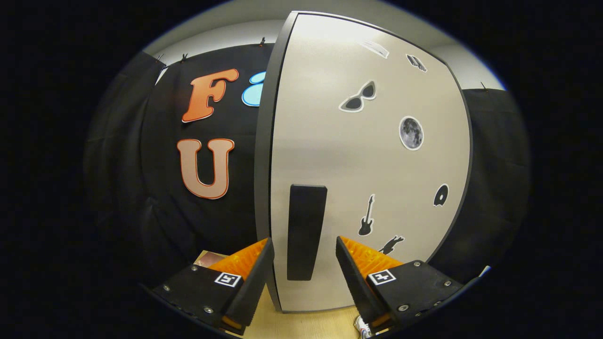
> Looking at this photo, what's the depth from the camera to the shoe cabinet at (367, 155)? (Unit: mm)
142 mm.
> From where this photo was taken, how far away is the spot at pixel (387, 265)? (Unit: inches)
2.9 in.
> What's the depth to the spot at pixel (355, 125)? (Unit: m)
0.134 m.
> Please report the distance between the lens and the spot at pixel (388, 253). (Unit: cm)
17.7 cm.
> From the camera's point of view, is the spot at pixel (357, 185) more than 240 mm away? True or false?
False.
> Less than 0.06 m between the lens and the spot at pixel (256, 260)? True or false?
False.
